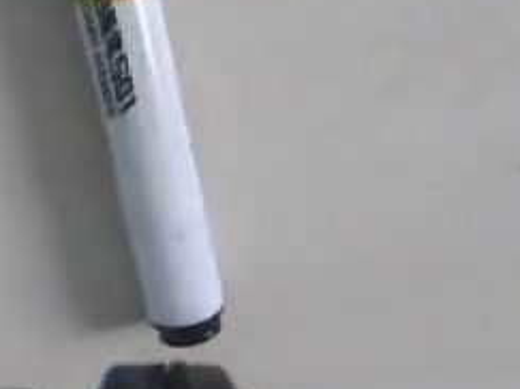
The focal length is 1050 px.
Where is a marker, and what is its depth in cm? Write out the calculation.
Position in the image: (129, 63)
Opposite edges: (77, 26), (161, 8)
Apparent size = √((161 − 77)² + (26 − 8)²) = 86 px
True size ≈ 1.5 cm
Depth = focal length × true size / apparent size = 1050 × 1.5 / 86 = 18.3 cm
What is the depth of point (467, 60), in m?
0.202
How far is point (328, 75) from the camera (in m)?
0.199
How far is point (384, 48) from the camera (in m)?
0.198
